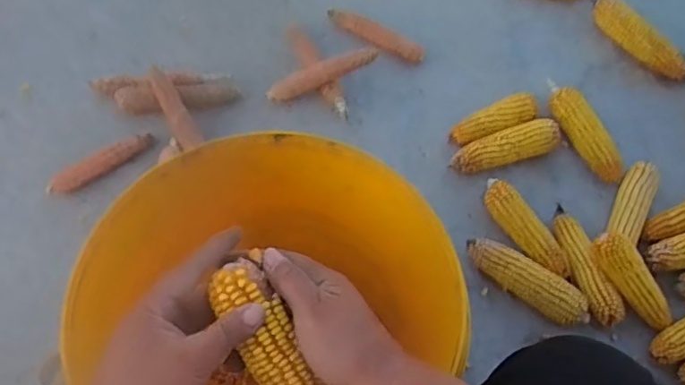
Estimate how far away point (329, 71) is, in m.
0.912
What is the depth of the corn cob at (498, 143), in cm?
90.7
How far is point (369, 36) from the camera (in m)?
0.973
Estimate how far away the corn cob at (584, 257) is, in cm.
83.6
